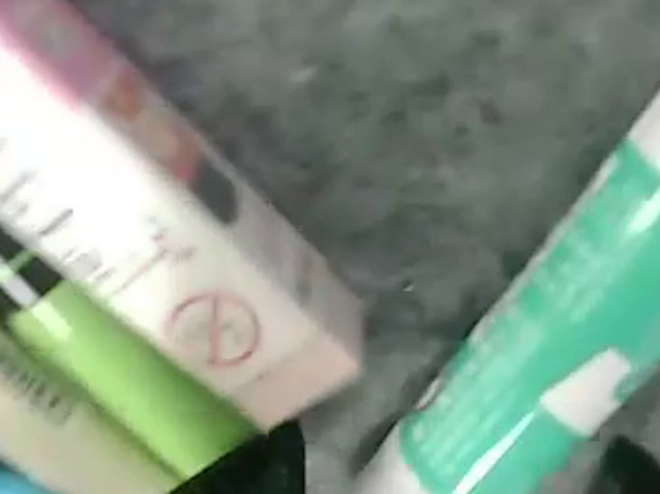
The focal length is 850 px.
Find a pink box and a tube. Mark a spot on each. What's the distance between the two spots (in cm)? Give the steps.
Pink box: at (94, 171), depth ≈ 8.6 cm
Tube: at (583, 305), depth ≈ 9.6 cm
Gap across the image ≈ 5.4 cm
Depth gap = 9.6 - 8.6 = 1.0 cm
Total distance = √(gap across the image² + depth gap²) = √(5.4² + 1.0²) = 5.5 cm
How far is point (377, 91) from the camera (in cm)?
9.7
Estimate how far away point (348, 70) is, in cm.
9.6
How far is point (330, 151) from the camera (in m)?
0.10
